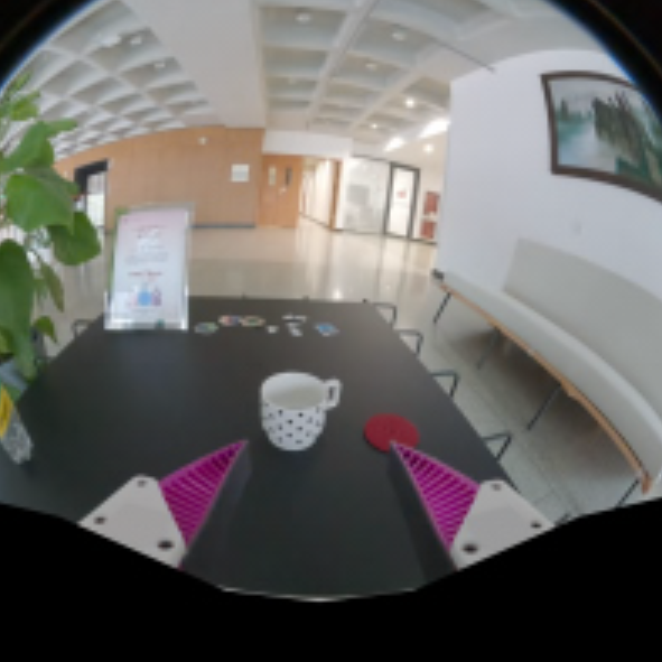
### In terms of distance to the camera, which is greater: the spot at pixel (374, 210) or the black table located at (146, 404)? Reply in plain English.
Depth comparison of the spot at pixel (374, 210) and the black table located at (146, 404): the farther is the spot at pixel (374, 210).

### What's the range from the camera to the white sign card located at (152, 270)? Reply in plain English.
In camera coordinates, the white sign card located at (152, 270) has a depth of 2.1 ft.

### I wonder if the spot at pixel (139, 378) is further away from the camera than the spot at pixel (240, 149). Write 1 for yes and 0 for no.
0

### Give me the depth of the spot at pixel (394, 206). Reply in plain English.
The spot at pixel (394, 206) has a depth from the camera of 25.4 ft.

